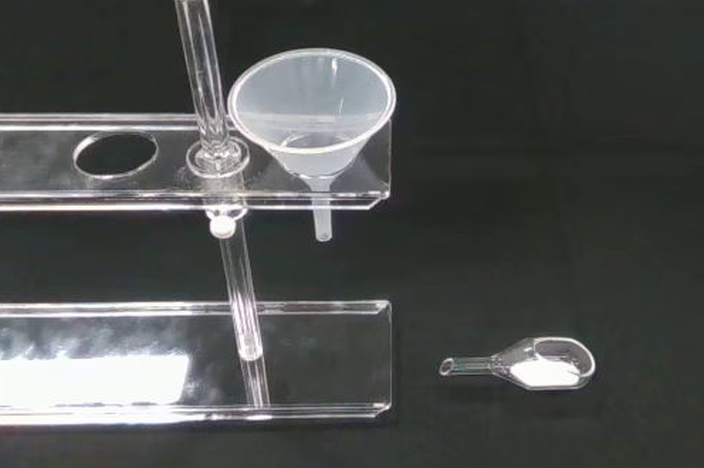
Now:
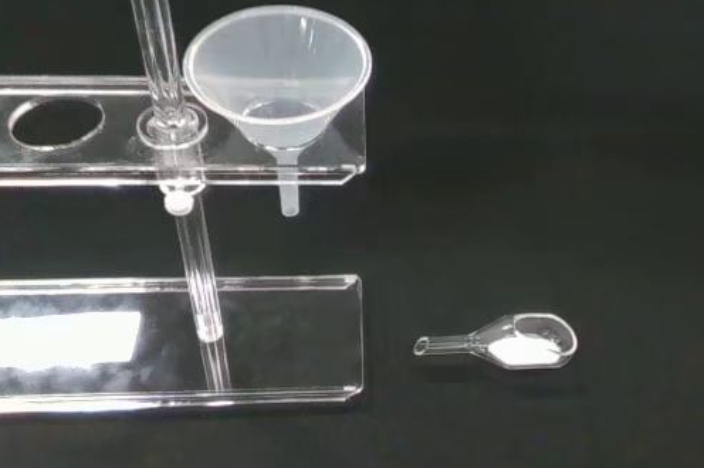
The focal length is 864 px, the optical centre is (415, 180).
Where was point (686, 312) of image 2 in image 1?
[703, 338]
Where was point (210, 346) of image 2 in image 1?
[250, 364]
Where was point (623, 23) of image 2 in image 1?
[648, 64]
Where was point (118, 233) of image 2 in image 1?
[168, 260]
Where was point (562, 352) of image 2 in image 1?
[581, 374]
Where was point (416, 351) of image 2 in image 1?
[442, 371]
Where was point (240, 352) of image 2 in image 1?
[278, 370]
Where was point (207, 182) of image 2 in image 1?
[248, 207]
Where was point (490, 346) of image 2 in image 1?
[512, 368]
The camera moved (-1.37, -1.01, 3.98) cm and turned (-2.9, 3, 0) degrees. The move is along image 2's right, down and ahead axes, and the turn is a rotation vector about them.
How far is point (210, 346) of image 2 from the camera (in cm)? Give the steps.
In image 1: (250, 364)
Lens distortion: small
With the camera's turn undone = (250, 364) rotated by (2.9, -3, 0) degrees = (204, 321)
Parallax in y = 321 - 346 = -25 px
Pixels from centre = 321 - 180 = 141 px
Depth = (focal length * move down - pixels from centre * move ahead) / parallax = (864 * (-1.01) - 141 * 3.98) / (-25) = (-872.64 - 561.18) / (-25) = -1433.82 / (-25) = 57.4 cm
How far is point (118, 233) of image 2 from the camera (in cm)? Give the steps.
In image 1: (168, 260)
Lens distortion: small
With the camera's turn undone = (168, 260) rotated by (2.9, -3, 0) degrees = (119, 217)
Parallax in y = 217 - 233 = -16 px
Pixels from centre = 217 - 180 = 37 px
Depth = (focal length * move down - pixels from centre * move ahead) / parallax = (864 * (-1.01) - 37 * 3.98) / (-16) = (-872.64 - 147.26) / (-16) = -1019.9 / (-16) = 63.7 cm
